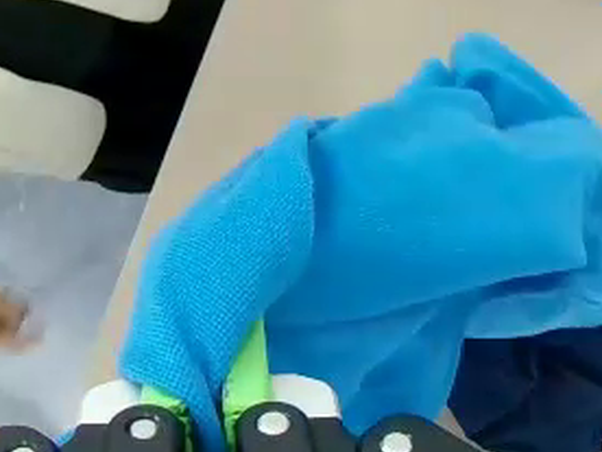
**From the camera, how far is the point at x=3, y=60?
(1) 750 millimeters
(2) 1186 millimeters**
1

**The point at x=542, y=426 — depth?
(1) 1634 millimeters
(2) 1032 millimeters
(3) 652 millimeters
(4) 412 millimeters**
3

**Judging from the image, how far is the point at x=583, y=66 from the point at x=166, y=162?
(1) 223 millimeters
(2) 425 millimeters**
2

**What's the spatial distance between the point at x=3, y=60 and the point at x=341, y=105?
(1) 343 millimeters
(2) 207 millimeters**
1

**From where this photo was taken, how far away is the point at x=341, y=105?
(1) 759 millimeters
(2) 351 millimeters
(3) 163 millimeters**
1

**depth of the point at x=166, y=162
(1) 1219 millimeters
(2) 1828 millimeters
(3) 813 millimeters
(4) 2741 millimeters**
3

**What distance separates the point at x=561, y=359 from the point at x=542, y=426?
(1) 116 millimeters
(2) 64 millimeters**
2

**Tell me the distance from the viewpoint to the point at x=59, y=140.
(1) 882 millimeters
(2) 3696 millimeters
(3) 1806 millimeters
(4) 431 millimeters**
1

